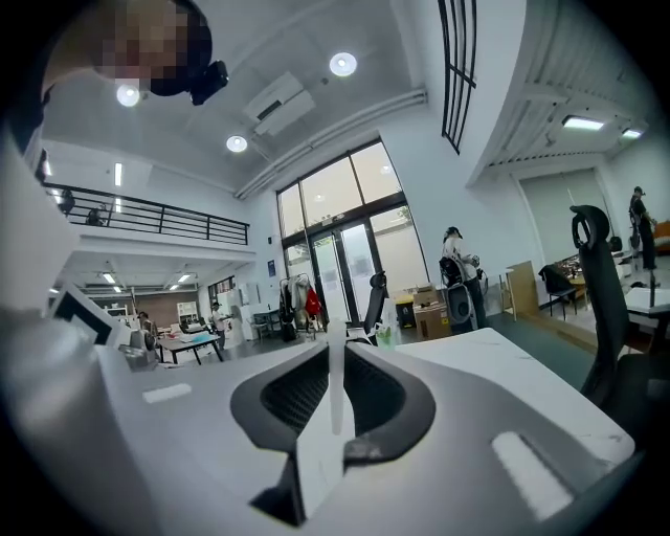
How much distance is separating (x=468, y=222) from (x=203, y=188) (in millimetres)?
6390

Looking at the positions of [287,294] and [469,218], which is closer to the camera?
[469,218]

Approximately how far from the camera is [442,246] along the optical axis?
2.487 m

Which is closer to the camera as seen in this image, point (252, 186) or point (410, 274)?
point (410, 274)

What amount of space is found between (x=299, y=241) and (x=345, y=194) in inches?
66.64

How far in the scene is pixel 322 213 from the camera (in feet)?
12.654

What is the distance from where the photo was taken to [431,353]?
0.481 metres

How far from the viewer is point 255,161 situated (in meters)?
4.157

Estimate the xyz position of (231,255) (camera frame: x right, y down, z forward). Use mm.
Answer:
(-2903, -285, 3897)

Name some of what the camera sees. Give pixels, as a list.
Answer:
- thin white straw (335, 387)

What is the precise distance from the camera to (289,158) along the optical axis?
3.630m

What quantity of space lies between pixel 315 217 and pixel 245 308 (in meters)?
3.095

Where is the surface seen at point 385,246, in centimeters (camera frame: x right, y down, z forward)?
(101.3, -41.2, 320.5)

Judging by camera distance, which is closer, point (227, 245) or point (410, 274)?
point (410, 274)

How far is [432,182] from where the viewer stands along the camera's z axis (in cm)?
251.0

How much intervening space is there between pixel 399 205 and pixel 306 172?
2.780 meters

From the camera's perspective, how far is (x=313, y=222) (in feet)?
13.066

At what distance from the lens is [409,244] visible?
9.785 feet
